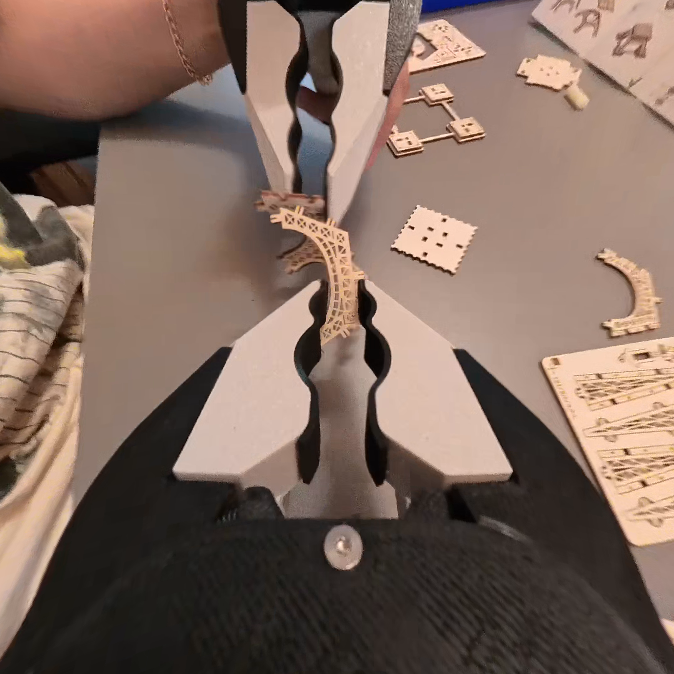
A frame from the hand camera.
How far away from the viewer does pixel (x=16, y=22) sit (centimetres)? roughly 22.8 cm
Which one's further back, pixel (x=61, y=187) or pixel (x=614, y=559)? pixel (x=61, y=187)
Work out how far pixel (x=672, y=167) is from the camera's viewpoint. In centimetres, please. roughly 25.8 cm
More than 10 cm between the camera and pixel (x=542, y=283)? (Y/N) Y
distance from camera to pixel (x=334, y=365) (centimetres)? roughly 19.7 cm
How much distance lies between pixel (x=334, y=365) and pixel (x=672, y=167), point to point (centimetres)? roughly 32.0 cm
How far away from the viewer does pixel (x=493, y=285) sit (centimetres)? roughly 21.6 cm
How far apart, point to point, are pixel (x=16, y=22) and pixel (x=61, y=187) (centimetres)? roughly 67.7 cm
